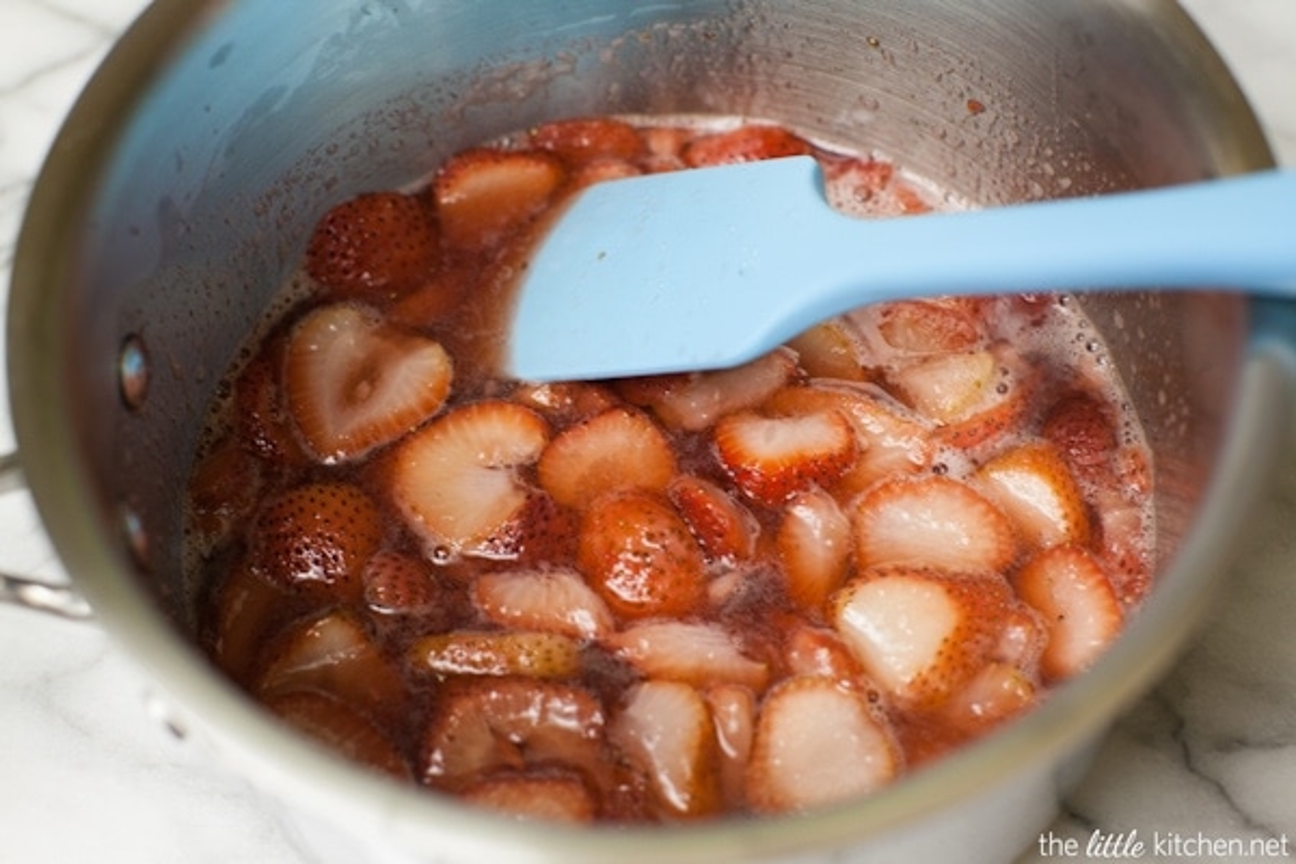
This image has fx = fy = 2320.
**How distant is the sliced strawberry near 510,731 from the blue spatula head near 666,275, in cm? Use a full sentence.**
The segment joining the blue spatula head near 666,275 and the sliced strawberry near 510,731 has a length of 9.5 cm.

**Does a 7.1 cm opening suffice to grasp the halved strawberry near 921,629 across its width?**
Yep.

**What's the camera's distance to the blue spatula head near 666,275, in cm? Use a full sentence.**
The camera is separated from the blue spatula head near 666,275 by 43.8 cm.

